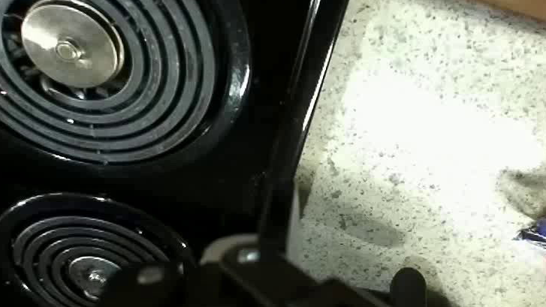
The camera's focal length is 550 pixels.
the point at <92, 9>/the point at <190, 287> closer to camera:
the point at <190, 287>
distance camera to the point at <499, 281>:
555 millimetres
measured distance the point at <92, 9> to the point at <190, 287>:
285 millimetres
line length the point at <499, 281> to the point at <53, 24>:
471 millimetres
distance from camera to the point at <501, 254>:
532 millimetres
depth to the point at <53, 24>:
369 millimetres
distance from camera to the point at <156, 40>:
362 millimetres
depth of the point at <496, 60>:
405 millimetres
